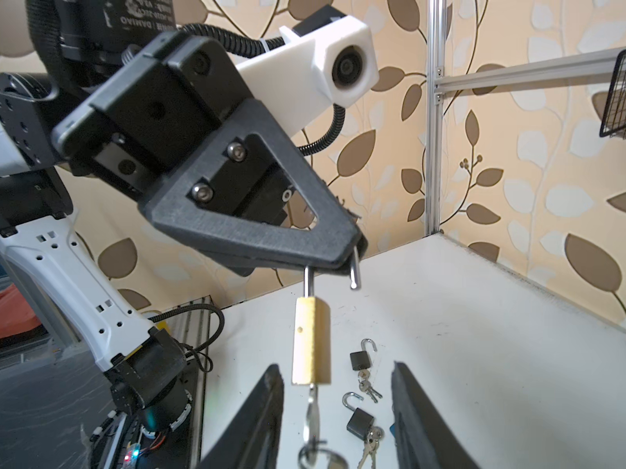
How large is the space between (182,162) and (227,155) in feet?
0.068

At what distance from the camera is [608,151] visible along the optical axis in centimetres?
39.9

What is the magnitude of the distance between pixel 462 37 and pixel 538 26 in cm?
19.3

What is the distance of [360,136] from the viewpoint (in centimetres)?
72.1

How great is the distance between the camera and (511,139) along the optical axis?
558mm

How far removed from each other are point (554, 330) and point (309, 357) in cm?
59.2

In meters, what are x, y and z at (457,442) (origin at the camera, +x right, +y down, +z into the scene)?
(0.034, 0.046, 0.060)

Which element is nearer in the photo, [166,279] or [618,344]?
[618,344]

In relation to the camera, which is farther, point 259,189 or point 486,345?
point 486,345

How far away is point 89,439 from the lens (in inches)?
17.62

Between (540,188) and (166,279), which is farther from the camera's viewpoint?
(166,279)

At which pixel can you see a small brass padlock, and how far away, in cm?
[310,341], 8.3 cm

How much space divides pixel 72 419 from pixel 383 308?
0.584 meters

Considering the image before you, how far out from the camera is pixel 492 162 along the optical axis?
2.020 feet

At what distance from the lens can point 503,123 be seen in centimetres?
56.4

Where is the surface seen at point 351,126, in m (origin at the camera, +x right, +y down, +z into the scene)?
(0.109, -0.277, 0.703)

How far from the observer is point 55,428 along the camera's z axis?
0.485 m

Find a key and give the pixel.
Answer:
(313,409)

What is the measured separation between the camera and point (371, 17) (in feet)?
2.060
